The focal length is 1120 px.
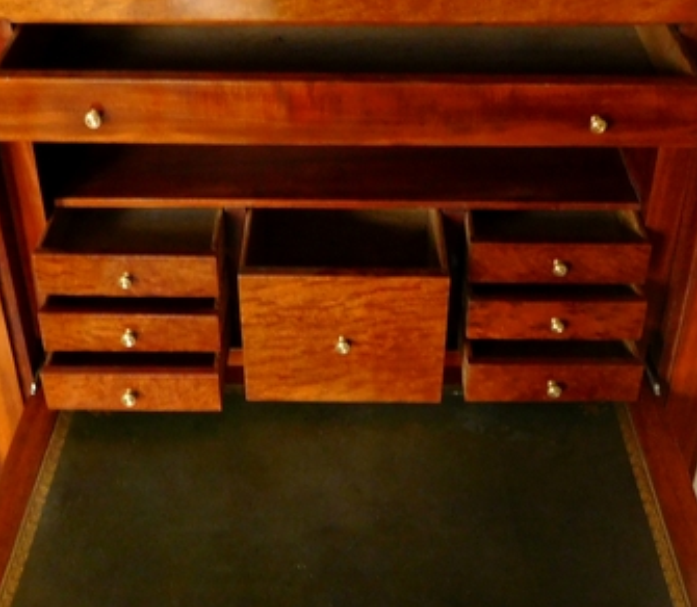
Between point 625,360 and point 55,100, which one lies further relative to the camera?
point 625,360

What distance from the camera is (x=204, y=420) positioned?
41.6 inches

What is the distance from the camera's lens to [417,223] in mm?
1103

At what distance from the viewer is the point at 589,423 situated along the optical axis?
1048 mm

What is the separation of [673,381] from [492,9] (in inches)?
17.7

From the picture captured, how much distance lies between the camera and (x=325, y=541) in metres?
0.93

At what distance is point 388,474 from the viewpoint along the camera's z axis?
100 cm

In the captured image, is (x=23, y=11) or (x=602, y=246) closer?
(x=23, y=11)

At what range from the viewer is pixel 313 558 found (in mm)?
915

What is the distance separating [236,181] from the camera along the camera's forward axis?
0.98m

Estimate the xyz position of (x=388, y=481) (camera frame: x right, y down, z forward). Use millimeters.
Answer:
(35, 155, 991)

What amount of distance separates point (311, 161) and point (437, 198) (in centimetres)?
13

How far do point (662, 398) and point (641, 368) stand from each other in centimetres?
7

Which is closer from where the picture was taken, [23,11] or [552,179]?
[23,11]

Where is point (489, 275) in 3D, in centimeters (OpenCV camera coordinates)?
(13, -3, 100)

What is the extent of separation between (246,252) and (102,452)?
0.73 ft

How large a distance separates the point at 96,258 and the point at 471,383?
354 mm

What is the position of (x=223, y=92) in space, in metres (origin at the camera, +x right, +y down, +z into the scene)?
(-0.10, -0.16, 0.86)

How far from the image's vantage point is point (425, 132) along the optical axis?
2.88ft

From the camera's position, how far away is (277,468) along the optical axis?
1003 millimetres

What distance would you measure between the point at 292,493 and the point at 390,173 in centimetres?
29
